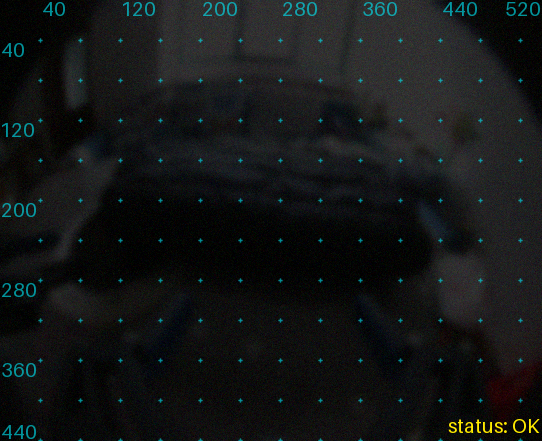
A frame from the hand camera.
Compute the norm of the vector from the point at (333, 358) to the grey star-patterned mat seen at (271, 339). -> Roughly 0.067m in a straight line.
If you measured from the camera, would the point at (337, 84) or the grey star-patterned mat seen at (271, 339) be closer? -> The grey star-patterned mat seen at (271, 339) is closest.
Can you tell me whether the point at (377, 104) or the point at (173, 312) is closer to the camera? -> The point at (173, 312) is the nearer one.
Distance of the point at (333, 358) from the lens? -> 0.179m.
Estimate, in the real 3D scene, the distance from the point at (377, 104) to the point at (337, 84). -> Just about 0.925m.
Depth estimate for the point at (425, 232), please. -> The camera is 0.204m from the point at (425, 232).
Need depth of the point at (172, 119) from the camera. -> Estimated at 1.492m.
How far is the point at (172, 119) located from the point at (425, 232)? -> Estimated: 1.959m.
